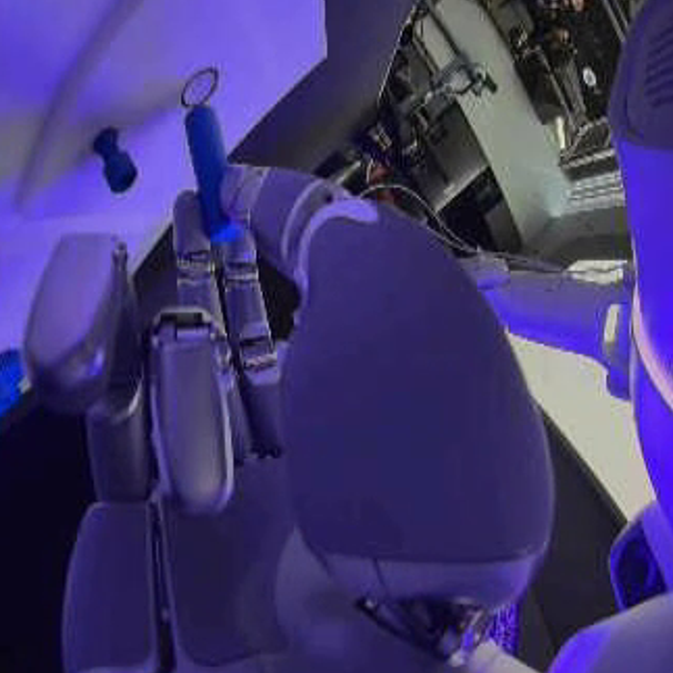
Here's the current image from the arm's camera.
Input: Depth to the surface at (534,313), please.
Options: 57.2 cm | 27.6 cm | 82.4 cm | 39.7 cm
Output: 39.7 cm
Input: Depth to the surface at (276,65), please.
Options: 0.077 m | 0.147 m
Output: 0.147 m
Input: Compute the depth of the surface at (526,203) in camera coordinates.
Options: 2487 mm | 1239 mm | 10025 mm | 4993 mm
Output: 2487 mm
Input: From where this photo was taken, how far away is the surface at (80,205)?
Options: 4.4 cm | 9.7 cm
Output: 9.7 cm
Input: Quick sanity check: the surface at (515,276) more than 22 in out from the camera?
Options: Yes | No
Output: No
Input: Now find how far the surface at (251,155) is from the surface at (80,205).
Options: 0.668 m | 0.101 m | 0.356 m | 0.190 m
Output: 0.190 m
